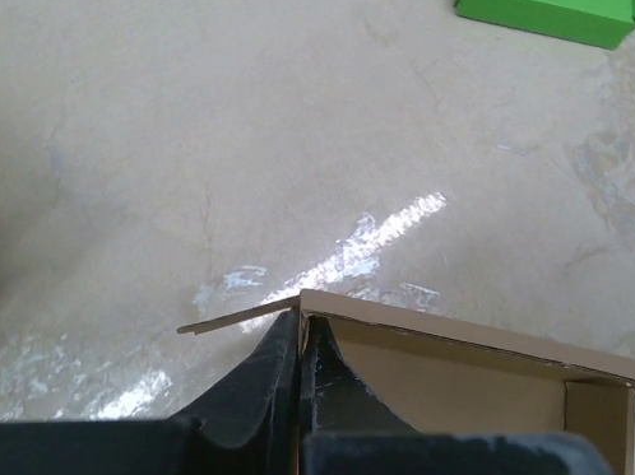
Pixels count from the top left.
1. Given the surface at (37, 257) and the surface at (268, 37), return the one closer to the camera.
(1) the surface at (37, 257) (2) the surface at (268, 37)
1
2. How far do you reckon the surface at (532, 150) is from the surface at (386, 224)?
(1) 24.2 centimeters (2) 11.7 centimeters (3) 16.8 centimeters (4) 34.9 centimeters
2
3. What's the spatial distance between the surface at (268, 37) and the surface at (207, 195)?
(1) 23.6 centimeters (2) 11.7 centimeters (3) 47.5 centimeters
2
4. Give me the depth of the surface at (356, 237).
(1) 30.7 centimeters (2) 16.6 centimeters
1
